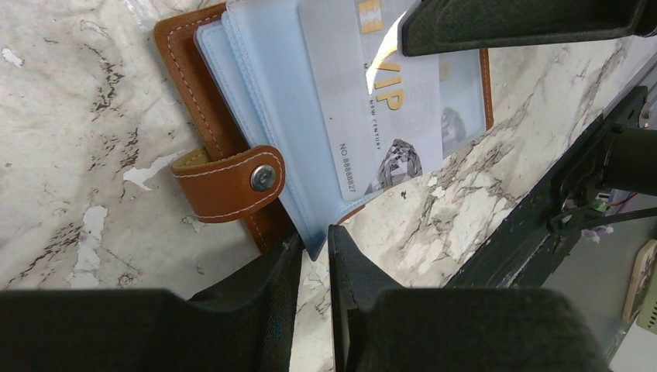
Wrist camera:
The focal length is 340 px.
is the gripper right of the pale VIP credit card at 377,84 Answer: no
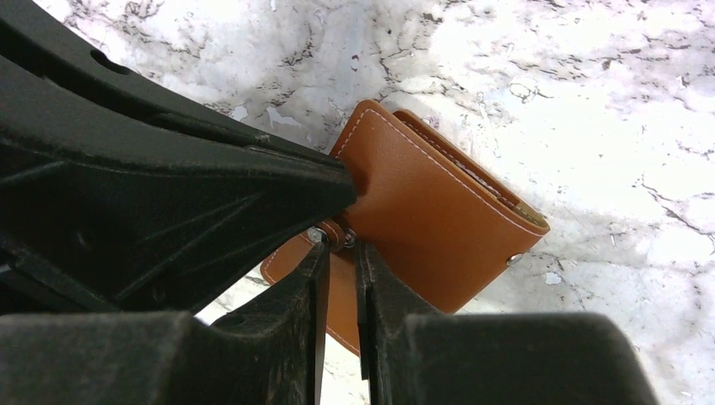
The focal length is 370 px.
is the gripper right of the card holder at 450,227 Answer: no
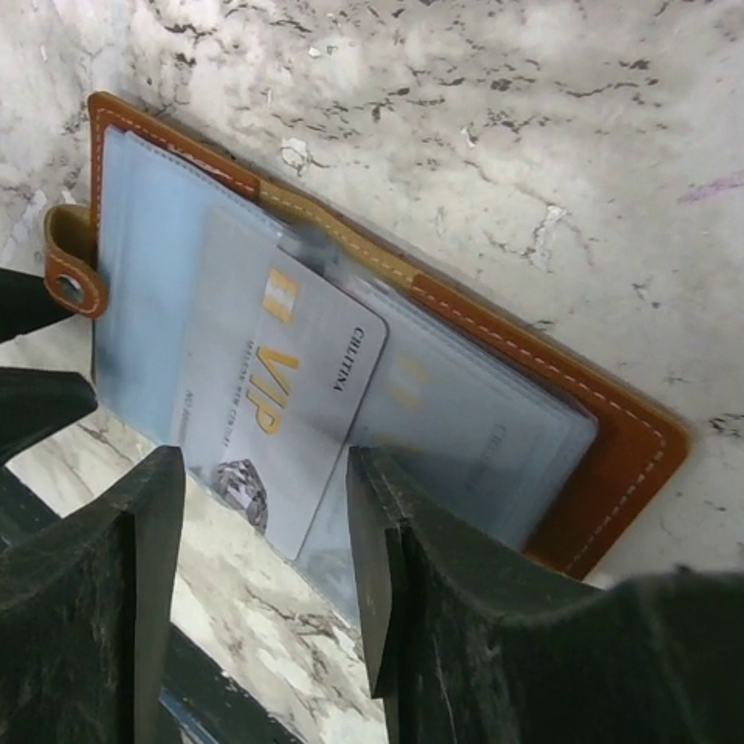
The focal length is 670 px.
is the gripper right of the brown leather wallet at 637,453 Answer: no
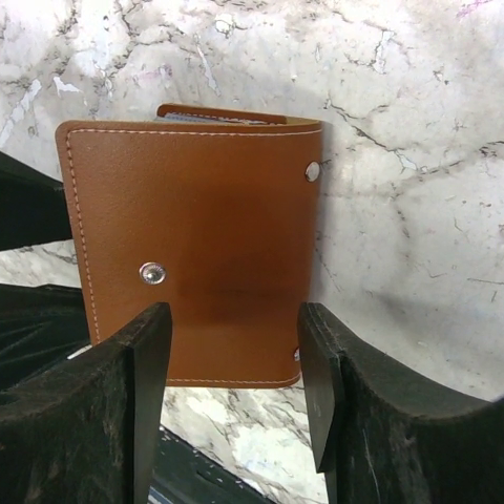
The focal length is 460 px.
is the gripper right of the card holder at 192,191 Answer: yes
